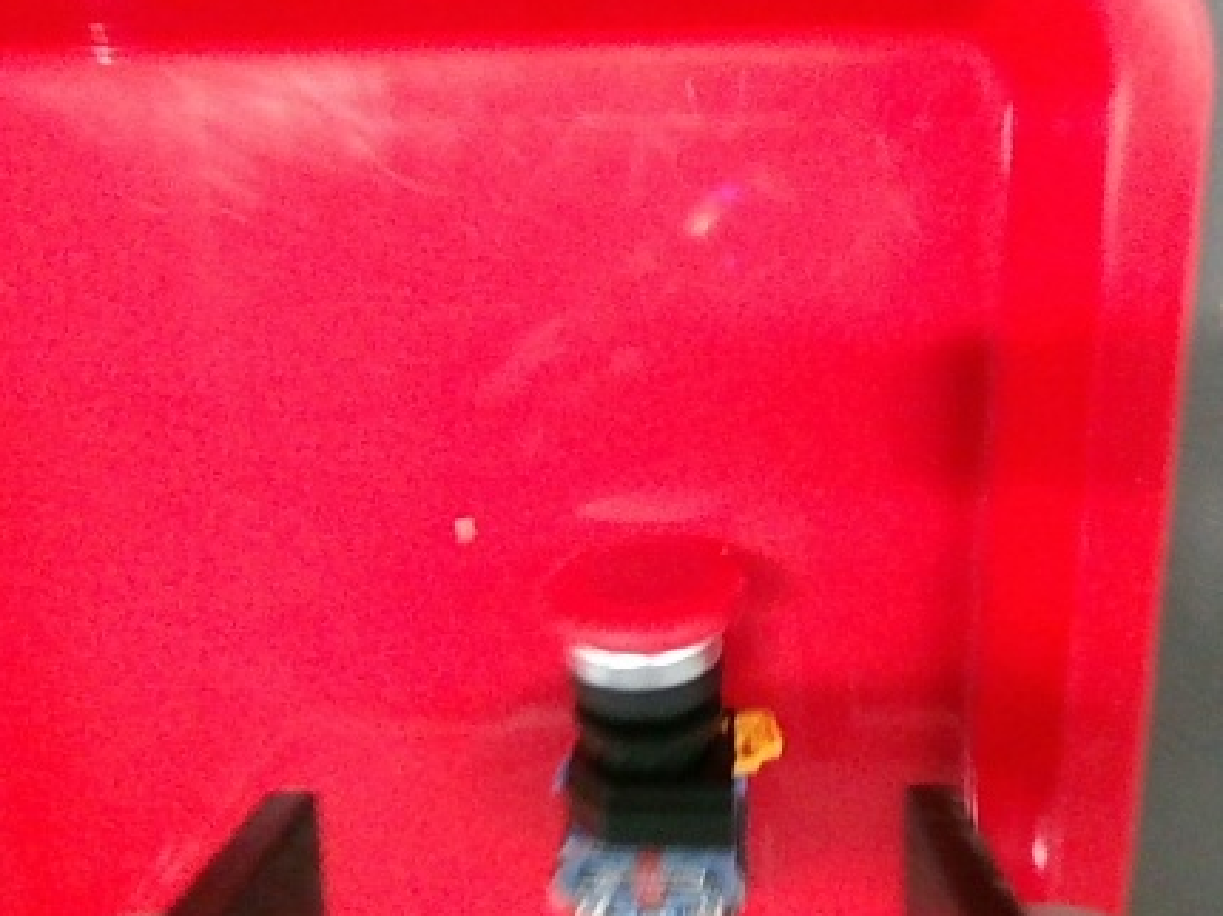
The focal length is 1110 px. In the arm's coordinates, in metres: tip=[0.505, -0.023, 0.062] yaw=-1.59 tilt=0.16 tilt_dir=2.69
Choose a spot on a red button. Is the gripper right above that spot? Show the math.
Red button: at (647, 610)
Where the gripper would land: (639, 762)
Gap right in the picture ~ 0.001 m
Gap up in the picture ~ 0.027 m
Picture right, in the arm's axes = (cos(yaw), sin(yaw)) = (cos(-1.59), sin(-1.59)) = (-0.019, -1.000)
Picture up, in the arm's axes = (-sin(yaw), cos(yaw)) = (1.000, -0.019)
Move = gap right * picture right + gap up * picture up = 0.001 * (-0.019, -1.000) + 0.027 * (1.000, -0.019) = (0.027, -0.002) m
Target = tip + move = (0.505, -0.023) + (0.027, -0.002) = (0.532, -0.025) m
Length of the move = sqrt(0.027**2 + (-0.002)**2) = 0.027 m
Lined up (within 0.02 m)? 0.027 >= 0.02, so no
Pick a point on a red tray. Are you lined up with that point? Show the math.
Red tray: at (194, 328)
Where the gripper would land: (639, 762)
Gap right in the picture ~ -0.085 m
Gap up in the picture ~ 0.074 m
Picture right, in the arm's axes = (cos(yaw), sin(yaw)) = (cos(-1.59), sin(-1.59)) = (-0.019, -1.000)
Picture up, in the arm's axes = (-sin(yaw), cos(yaw)) = (1.000, -0.019)
Move = gap right * picture right + gap up * picture up = -0.085 * (-0.019, -1.000) + 0.074 * (1.000, -0.019) = (0.076, 0.084) m
Target = tip + move = (0.505, -0.023) + (0.076, 0.084) = (0.581, 0.061) m
Length of the move = sqrt(0.076**2 + 0.084**2) = 0.113 m
Lined up (within 0.02 m)? 0.113 >= 0.02, so no
